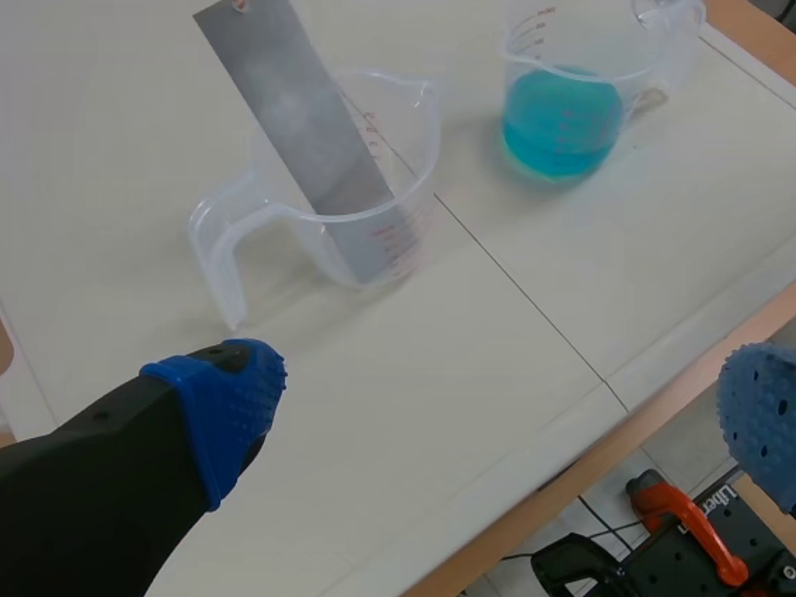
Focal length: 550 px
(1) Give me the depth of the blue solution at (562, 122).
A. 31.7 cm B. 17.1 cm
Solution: A.
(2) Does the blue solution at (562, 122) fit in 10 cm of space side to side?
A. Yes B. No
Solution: A.
